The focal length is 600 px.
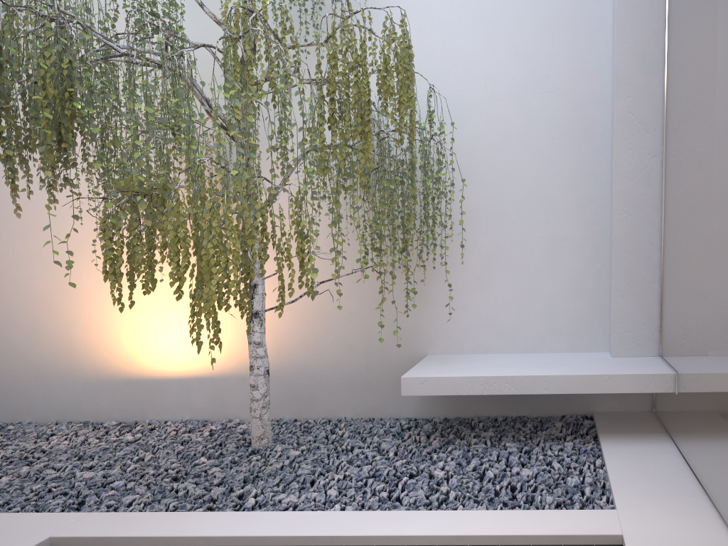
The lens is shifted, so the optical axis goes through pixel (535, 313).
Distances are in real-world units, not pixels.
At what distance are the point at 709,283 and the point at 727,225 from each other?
1.08 feet

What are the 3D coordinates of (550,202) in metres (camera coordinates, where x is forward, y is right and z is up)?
(3.73, 0.10, 0.69)

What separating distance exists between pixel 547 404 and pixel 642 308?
2.86 ft

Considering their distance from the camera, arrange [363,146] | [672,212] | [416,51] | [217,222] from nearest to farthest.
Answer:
1. [217,222]
2. [363,146]
3. [672,212]
4. [416,51]

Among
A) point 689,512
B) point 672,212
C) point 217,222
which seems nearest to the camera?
point 217,222

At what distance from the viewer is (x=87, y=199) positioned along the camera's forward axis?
3830mm

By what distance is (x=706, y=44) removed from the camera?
8.27 feet

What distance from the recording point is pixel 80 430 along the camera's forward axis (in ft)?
12.6

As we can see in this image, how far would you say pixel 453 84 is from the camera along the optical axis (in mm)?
3679

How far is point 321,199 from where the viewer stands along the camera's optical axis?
3542 millimetres

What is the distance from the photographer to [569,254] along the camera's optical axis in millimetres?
3758

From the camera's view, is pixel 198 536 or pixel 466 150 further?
pixel 466 150

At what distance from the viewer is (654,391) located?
123 inches

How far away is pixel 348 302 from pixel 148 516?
67.5 inches

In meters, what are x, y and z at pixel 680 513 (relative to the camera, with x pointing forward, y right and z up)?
(2.34, 0.60, -0.78)

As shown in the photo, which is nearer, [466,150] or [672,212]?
[672,212]

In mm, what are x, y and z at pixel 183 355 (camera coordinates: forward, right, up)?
(3913, -2276, -277)

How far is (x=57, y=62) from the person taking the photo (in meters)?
2.39

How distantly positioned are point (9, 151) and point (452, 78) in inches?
86.6

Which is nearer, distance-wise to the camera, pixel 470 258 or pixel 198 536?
pixel 198 536

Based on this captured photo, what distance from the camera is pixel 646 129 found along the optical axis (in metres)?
3.48

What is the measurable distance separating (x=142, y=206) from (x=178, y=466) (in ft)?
4.58

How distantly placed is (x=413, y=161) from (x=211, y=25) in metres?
1.75
